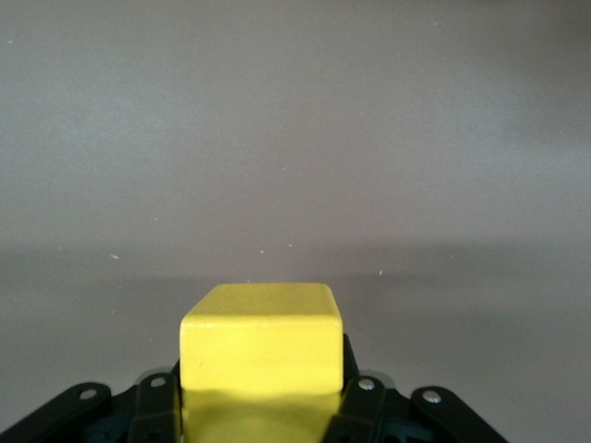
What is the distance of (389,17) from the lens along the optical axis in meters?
0.25

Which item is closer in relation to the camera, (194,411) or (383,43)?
(194,411)

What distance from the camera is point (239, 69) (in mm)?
250

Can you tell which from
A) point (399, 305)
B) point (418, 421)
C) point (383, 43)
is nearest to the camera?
point (418, 421)

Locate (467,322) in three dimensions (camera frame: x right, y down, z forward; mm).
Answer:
(130, 77, 272)

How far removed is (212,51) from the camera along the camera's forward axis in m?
0.25

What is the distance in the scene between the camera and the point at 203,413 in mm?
107

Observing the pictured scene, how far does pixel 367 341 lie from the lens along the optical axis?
10.75 inches

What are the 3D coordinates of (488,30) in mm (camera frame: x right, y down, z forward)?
(134, -136, 250)

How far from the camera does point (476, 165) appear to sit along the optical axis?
0.26 meters

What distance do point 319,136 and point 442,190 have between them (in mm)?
99

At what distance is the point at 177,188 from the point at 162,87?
7.2 cm

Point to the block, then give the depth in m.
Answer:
(261, 338), 0.105 m

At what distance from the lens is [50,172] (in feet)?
0.84

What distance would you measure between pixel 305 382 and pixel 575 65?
11.53 inches

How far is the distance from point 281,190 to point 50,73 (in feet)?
0.60

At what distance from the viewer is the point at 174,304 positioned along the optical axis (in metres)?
0.27

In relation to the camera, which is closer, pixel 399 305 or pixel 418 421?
pixel 418 421
